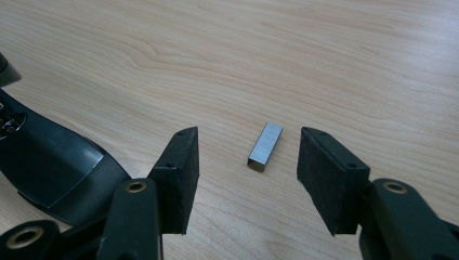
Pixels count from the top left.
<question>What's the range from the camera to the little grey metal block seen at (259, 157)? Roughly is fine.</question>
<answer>About 16 centimeters</answer>
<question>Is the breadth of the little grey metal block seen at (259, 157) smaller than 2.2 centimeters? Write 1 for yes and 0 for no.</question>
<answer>1</answer>
